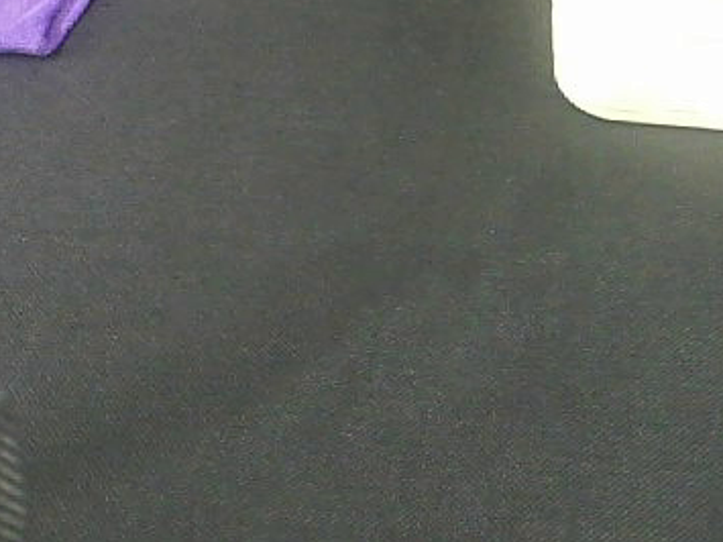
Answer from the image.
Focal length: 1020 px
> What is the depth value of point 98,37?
In camera coordinates, point 98,37 has a depth of 0.534m.
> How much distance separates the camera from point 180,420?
The range from the camera to point 180,420 is 0.401m.
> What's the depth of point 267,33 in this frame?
The camera is separated from point 267,33 by 0.527m.
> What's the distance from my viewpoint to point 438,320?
The estimated depth of point 438,320 from the camera is 0.417m.
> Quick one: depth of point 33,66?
The image puts point 33,66 at a depth of 0.525m.
